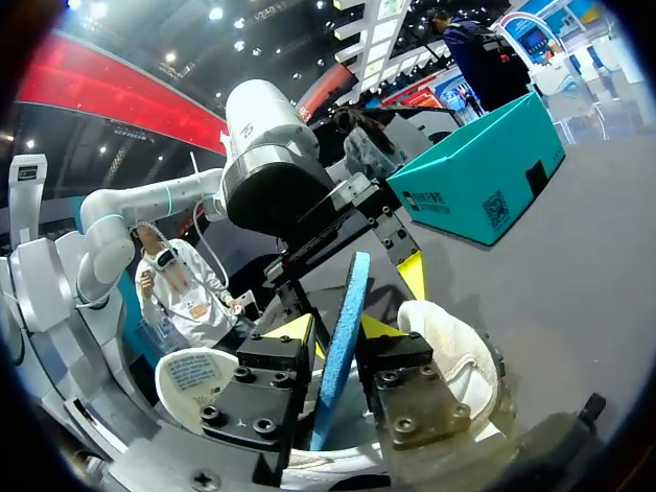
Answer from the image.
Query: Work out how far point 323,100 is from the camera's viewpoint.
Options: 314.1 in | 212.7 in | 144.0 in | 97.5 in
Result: 212.7 in
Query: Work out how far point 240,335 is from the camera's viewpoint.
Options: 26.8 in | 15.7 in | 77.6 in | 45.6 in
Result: 45.6 in
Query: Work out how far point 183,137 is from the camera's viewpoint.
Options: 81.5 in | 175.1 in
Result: 175.1 in
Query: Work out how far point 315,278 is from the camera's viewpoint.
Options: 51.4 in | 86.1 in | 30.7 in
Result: 30.7 in
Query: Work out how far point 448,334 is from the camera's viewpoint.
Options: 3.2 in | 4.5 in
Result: 3.2 in
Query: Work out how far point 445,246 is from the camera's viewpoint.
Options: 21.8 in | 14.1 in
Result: 14.1 in
